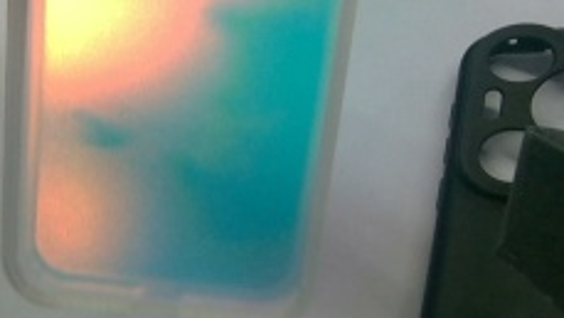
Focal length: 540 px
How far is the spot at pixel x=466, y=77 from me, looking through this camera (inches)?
Depth: 7.1 inches.
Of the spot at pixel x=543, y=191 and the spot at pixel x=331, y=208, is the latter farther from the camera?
yes
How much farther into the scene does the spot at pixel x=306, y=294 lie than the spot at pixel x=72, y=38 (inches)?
That's about 1.9 inches.
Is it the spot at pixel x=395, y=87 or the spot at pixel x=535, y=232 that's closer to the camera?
It's the spot at pixel x=535, y=232.
